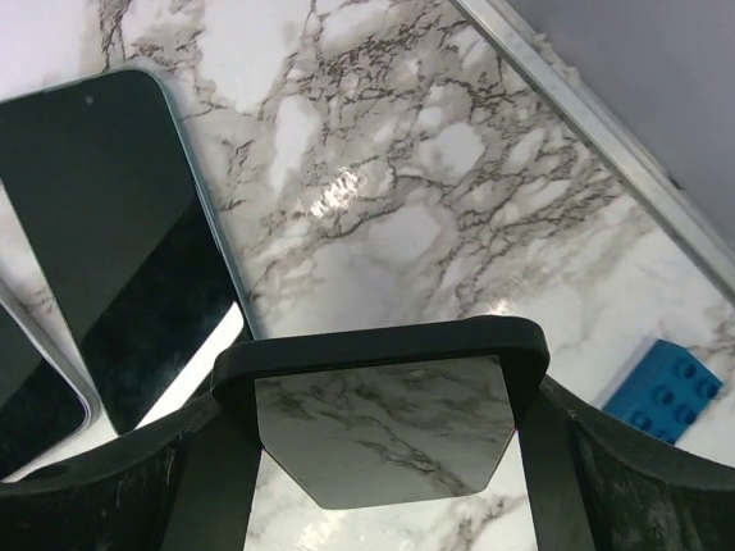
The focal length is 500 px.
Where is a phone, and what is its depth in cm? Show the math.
Position in the image: (104, 189)
Opposite edges: (45, 275), (210, 207)
Span in pixels = sqrt((210 - 45)**2 + (275 - 207)**2) = 178 px
True span ~ 7.1 cm
Distance = focal length * true span / span in pixels = 500 * 7.1 / 178 = 19.9 cm
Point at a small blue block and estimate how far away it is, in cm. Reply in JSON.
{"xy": [667, 391], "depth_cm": 23.3}
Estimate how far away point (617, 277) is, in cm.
24.4
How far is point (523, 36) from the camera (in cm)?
22.4
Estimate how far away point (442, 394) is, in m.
0.113
